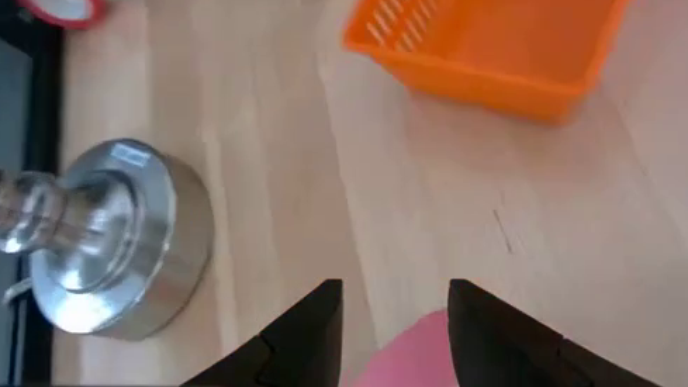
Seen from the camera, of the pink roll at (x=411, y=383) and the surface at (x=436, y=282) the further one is the surface at (x=436, y=282).
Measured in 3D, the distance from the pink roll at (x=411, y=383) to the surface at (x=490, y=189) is 10.9 centimeters.
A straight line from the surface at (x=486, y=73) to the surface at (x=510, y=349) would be 14.5 centimeters long.
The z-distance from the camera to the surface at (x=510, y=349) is 7.0 centimeters.
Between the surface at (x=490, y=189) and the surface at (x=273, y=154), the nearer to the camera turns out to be the surface at (x=490, y=189).
